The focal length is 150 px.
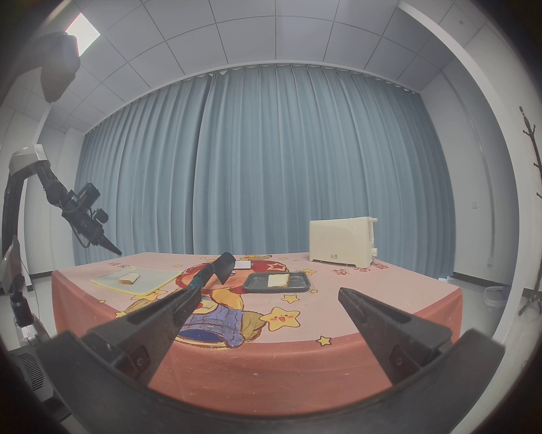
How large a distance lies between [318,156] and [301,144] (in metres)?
0.185

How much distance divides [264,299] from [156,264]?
0.516 metres

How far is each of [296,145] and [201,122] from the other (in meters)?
0.994

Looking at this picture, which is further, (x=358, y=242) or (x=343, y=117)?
(x=343, y=117)

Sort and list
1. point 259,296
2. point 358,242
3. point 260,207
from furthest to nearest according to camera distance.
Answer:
point 260,207
point 358,242
point 259,296

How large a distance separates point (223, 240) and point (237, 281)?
933 mm

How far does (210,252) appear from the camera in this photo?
1.247 m

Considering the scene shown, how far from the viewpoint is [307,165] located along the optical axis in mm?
1236

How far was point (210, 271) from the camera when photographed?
0.313m

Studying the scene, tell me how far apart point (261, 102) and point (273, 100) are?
5.23 inches

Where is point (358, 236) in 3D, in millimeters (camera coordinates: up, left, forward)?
(-59, -274, 416)

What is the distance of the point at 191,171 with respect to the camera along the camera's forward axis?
1260 mm

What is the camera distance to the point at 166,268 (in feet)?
1.507

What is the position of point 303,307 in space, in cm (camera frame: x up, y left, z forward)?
(-16.3, -5.8, 23.8)

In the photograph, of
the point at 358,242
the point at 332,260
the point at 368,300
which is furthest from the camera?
the point at 332,260

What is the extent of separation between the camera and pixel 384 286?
26.5 cm

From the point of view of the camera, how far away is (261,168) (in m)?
1.241

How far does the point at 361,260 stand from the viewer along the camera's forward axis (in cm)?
40.5

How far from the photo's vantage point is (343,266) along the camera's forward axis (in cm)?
44.8

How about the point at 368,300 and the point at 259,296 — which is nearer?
the point at 368,300

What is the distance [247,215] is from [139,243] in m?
1.298

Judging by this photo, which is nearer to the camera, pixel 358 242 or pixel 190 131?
pixel 358 242

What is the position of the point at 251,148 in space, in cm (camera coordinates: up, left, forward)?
(63.4, 18.3, 127.7)
